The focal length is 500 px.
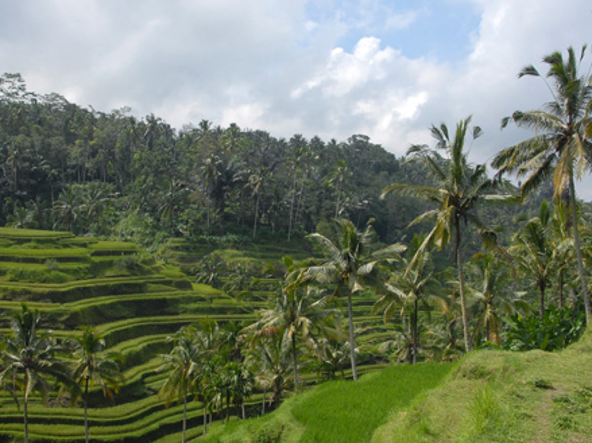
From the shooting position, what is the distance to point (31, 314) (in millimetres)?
28226

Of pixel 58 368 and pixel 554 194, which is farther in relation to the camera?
pixel 58 368

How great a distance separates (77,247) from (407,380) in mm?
49853

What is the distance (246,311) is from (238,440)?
40355 mm

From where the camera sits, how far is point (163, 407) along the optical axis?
120 feet

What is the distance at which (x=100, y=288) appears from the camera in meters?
47.4

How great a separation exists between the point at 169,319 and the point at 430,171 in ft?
112

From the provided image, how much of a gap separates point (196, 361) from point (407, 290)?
14.5 metres

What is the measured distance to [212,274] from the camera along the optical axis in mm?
65086

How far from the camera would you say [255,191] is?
7955 centimetres

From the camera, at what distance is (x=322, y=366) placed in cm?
3417

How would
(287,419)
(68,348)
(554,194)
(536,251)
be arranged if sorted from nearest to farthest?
(287,419)
(554,194)
(536,251)
(68,348)

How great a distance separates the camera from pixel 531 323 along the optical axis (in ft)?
69.8

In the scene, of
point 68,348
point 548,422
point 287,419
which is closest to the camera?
point 548,422

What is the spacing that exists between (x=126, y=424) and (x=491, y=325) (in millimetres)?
24402

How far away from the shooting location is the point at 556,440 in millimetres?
7573

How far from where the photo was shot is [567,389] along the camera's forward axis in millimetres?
9832

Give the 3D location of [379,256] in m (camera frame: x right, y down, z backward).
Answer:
(3.75, 1.58, -22.70)

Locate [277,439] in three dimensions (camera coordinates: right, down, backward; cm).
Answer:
(-51, 592, -1363)

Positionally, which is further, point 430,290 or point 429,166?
point 430,290

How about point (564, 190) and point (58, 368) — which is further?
point (58, 368)

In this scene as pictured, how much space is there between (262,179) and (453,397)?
2747 inches

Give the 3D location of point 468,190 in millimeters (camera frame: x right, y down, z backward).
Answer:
(6631, -1189, -19462)
